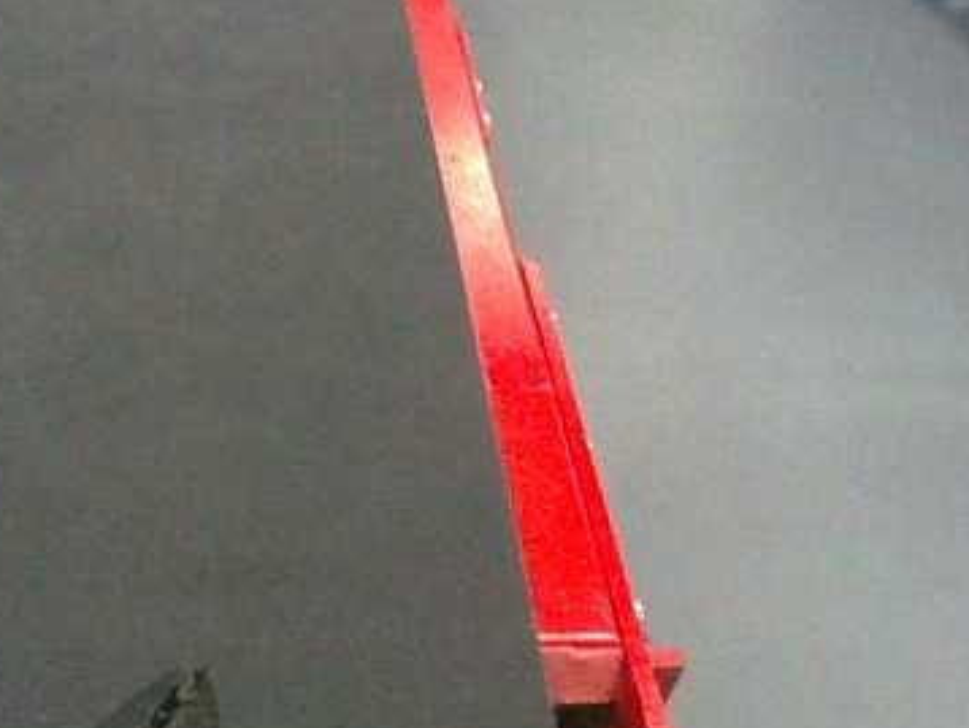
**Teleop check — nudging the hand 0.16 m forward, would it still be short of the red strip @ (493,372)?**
Yep.

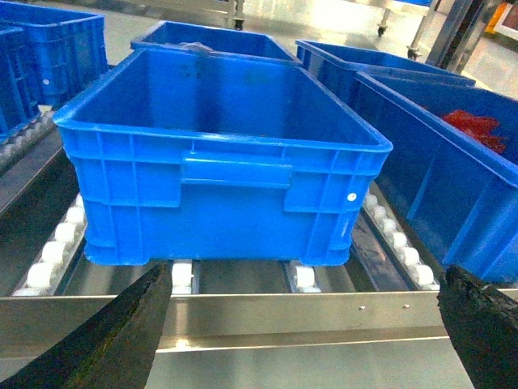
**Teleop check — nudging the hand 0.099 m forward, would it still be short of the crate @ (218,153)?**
Yep.

